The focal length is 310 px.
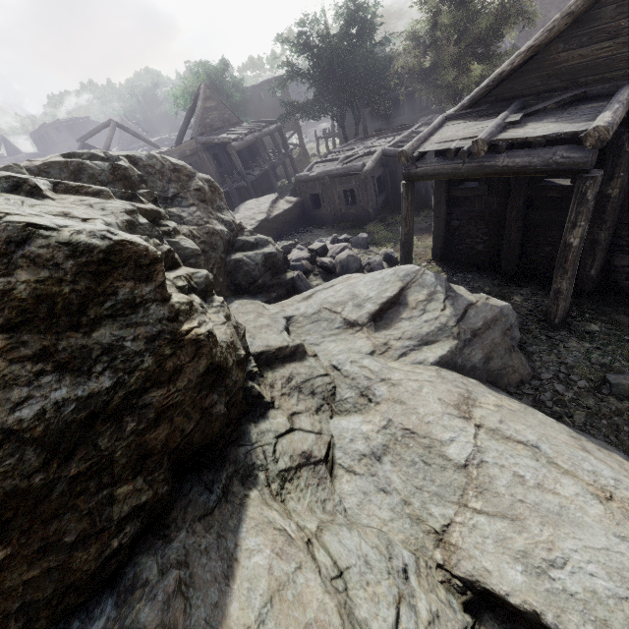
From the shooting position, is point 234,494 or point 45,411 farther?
point 234,494

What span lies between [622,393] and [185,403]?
27.7 ft

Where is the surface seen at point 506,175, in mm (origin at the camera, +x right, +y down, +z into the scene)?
(4687, -3392, 7672)

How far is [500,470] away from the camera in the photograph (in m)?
4.36

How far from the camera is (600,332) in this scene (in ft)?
26.2

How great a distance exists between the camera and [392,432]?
16.6ft

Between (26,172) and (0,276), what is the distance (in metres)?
4.76

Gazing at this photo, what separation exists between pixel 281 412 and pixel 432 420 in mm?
2497

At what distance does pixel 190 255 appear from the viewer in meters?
6.32

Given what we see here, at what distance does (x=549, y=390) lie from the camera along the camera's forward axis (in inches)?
274

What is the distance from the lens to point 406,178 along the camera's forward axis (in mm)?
9594

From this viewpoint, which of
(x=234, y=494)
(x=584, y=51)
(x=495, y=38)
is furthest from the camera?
(x=495, y=38)

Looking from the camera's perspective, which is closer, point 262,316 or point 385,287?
point 262,316

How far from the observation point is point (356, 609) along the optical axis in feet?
9.70

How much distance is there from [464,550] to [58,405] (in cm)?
441

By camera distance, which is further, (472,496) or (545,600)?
(472,496)

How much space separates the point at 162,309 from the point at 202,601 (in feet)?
8.81

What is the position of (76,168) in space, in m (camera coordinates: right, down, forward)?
(-4.84, -2.96, 6.38)

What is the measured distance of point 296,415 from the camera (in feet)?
17.9

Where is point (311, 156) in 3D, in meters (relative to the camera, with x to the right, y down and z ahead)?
(-0.44, -20.31, 40.50)

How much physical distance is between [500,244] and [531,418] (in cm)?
684

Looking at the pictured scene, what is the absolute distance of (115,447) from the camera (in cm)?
284

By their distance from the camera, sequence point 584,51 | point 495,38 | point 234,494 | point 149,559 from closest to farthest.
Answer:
point 149,559
point 234,494
point 584,51
point 495,38
